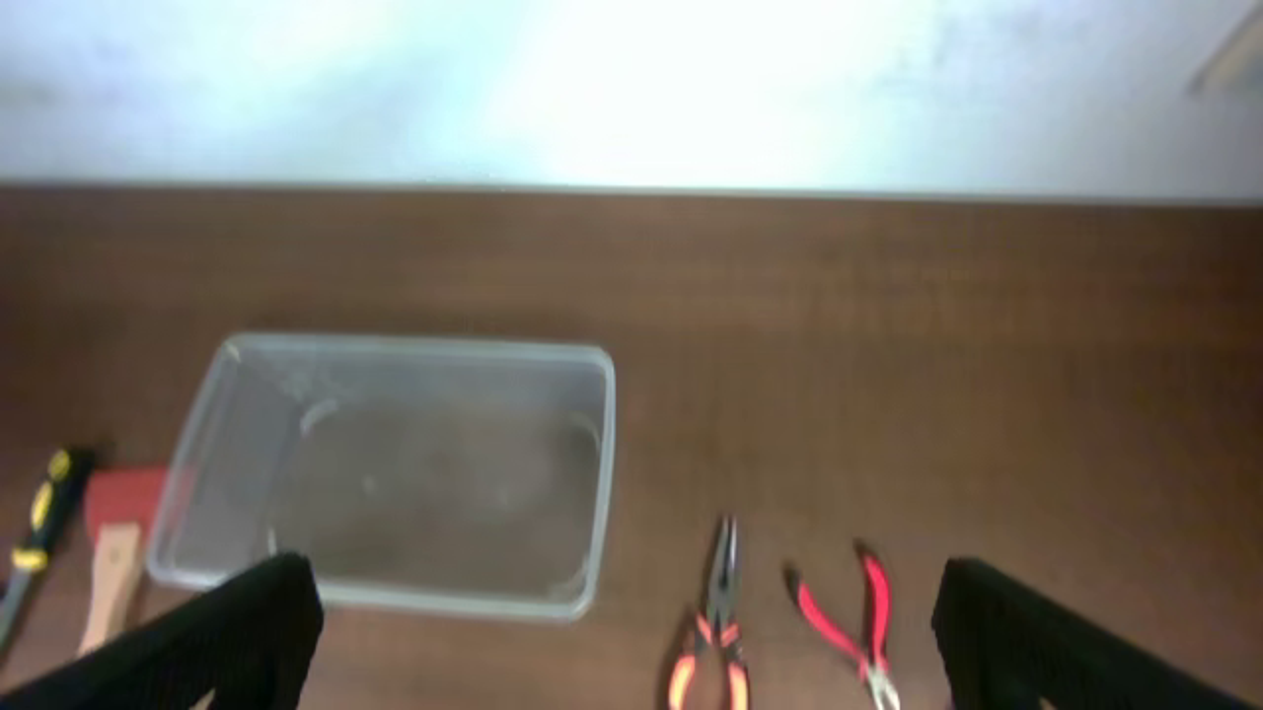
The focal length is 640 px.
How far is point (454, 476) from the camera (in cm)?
54.8
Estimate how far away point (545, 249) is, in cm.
63.8
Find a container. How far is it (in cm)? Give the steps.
Location: (401, 456)
Edge pixels: (375, 603), (390, 337)
Size in the image = √((390 − 375)² + (603 − 337)²) = 266 px
Physical size ≈ 20.9 cm
Depth = focal length × physical size / size in the image = 640 × 20.9 / 266 = 50.3 cm
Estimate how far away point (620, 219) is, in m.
0.645
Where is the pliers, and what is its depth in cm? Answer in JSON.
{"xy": [713, 630], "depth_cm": 47.5}
